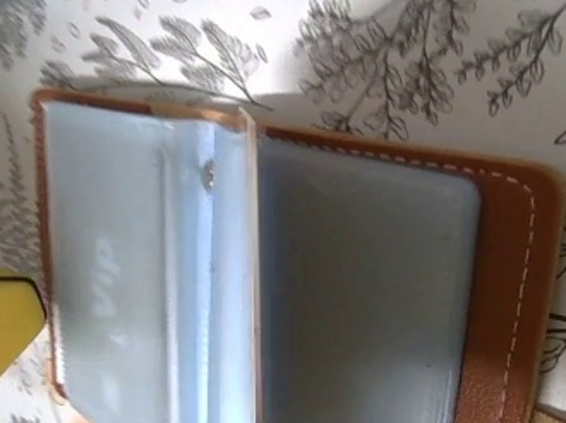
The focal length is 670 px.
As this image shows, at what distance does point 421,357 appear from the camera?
11.6 centimetres

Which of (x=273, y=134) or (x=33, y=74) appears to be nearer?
(x=273, y=134)

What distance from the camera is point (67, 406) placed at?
0.768ft

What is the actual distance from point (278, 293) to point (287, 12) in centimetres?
5.7

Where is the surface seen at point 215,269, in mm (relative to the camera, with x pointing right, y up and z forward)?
(-15, -13, 150)

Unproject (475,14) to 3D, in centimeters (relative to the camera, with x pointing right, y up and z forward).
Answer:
(3.1, 3.1, 10.8)

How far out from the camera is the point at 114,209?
16.9cm

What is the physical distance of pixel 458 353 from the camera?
0.366 ft

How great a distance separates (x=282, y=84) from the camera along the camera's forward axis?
0.456 ft

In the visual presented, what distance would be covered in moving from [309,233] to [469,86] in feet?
0.131

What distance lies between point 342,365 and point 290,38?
66 millimetres

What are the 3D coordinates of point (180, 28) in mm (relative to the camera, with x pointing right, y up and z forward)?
(-24, 43, 158)

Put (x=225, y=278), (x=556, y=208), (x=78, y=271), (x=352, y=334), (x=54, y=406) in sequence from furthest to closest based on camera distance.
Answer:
(x=54, y=406) > (x=78, y=271) > (x=225, y=278) > (x=352, y=334) > (x=556, y=208)

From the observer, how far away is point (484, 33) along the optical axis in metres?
0.108

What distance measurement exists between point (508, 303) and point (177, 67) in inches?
3.78

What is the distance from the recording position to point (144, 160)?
0.513 ft

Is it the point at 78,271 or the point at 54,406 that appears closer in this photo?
the point at 78,271

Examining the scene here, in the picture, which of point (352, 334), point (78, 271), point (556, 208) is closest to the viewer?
point (556, 208)

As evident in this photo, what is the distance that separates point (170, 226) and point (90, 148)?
37mm

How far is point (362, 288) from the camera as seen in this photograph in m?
0.123

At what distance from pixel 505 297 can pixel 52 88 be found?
154mm

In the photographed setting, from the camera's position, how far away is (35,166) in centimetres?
21.8
